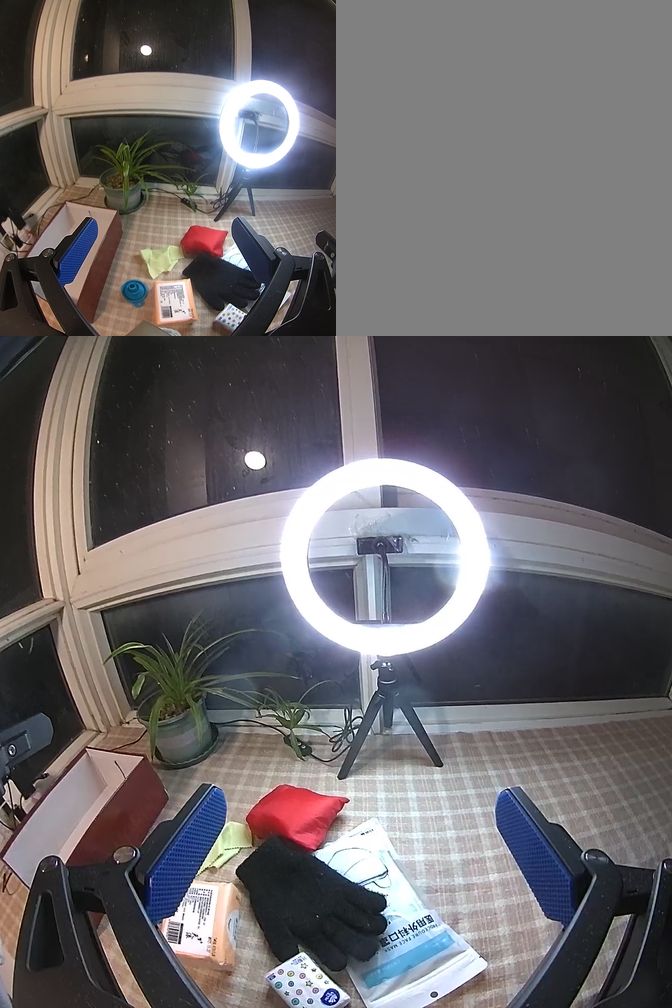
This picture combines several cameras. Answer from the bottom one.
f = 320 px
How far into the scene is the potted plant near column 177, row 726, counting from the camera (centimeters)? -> That's 52.6 cm.
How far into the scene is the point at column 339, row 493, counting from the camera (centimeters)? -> That's 33.2 cm.
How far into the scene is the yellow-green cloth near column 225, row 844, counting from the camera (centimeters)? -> That's 38.9 cm.
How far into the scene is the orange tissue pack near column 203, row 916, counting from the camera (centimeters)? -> That's 25.3 cm.
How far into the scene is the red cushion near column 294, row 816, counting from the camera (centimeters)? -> That's 39.0 cm.
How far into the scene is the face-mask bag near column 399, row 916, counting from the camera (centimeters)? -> That's 26.4 cm.
